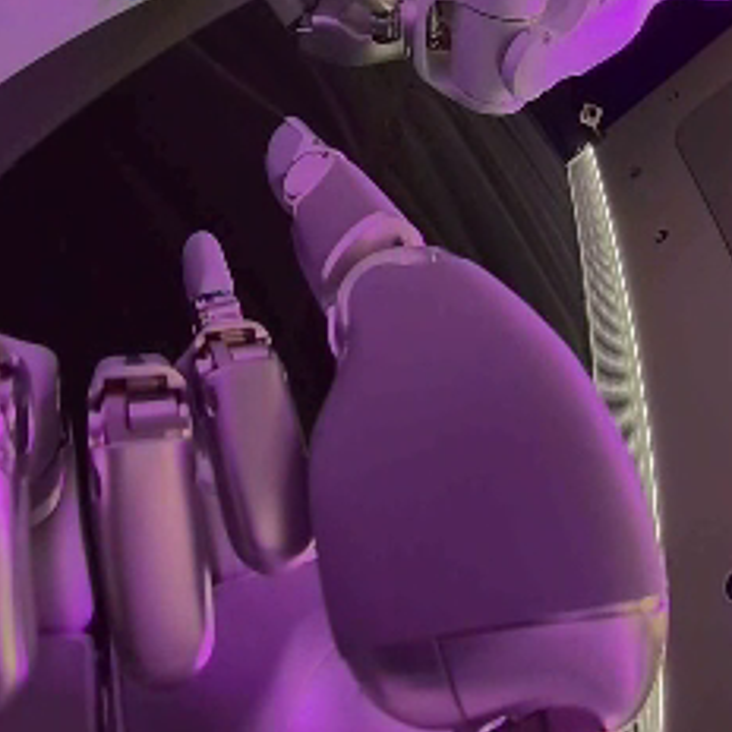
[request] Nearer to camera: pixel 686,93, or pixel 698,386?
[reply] pixel 698,386
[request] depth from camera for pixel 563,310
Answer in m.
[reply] 1.83 m
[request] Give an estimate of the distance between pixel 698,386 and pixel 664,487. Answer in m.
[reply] 0.36 m
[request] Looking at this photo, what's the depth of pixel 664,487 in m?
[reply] 1.34 m
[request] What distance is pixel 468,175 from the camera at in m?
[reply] 1.46 m
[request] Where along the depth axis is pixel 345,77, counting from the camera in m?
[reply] 1.03 m
